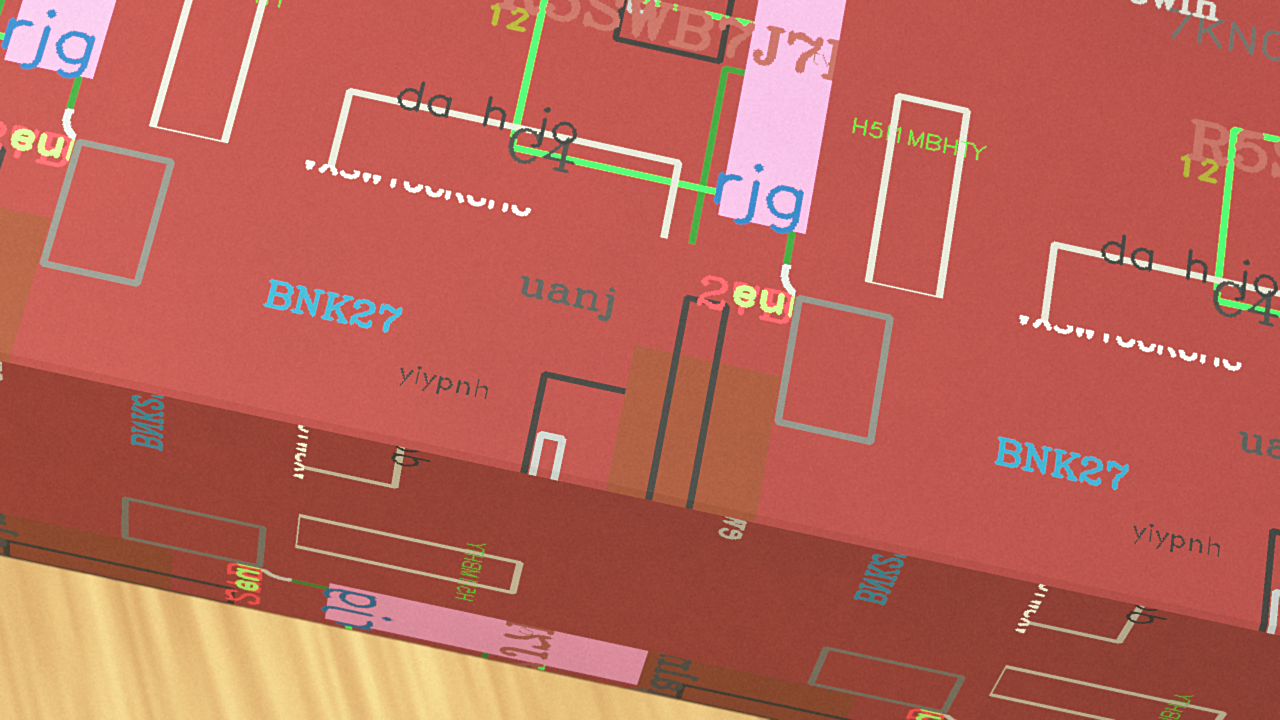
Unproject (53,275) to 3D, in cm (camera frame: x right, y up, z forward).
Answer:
(-7.5, 1.1, 45.8)

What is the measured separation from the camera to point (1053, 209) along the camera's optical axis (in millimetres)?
482

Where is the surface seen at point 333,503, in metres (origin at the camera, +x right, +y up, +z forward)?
(-0.040, -0.019, 0.471)

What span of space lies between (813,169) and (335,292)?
67 millimetres

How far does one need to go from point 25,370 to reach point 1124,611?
143 millimetres

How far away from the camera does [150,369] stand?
0.453 meters

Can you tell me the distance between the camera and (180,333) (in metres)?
0.456

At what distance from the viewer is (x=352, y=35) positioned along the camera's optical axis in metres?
0.481

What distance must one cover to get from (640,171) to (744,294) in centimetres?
2.3

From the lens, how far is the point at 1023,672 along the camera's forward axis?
47.9cm

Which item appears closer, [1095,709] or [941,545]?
[941,545]

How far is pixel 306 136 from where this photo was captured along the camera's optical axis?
1.550 ft

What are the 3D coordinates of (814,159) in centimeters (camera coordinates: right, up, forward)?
(2.3, 2.7, 48.1)

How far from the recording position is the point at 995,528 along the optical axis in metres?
0.458

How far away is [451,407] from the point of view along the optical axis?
456 mm

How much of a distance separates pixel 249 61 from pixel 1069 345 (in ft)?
0.378

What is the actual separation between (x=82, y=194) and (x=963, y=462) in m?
0.119

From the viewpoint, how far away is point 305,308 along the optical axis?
0.460m

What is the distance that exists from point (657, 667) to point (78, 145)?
0.355 feet
